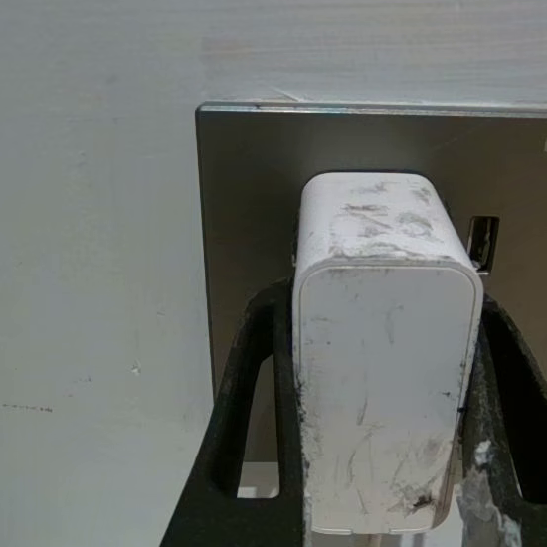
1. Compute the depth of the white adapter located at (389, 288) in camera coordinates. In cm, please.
9.9 centimetres
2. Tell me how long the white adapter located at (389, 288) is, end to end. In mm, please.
69 millimetres
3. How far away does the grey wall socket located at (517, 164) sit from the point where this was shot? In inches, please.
5.3 inches
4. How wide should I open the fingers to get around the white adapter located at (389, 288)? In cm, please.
2.9 centimetres
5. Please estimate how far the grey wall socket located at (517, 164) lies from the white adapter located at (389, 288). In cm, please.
5.4 centimetres
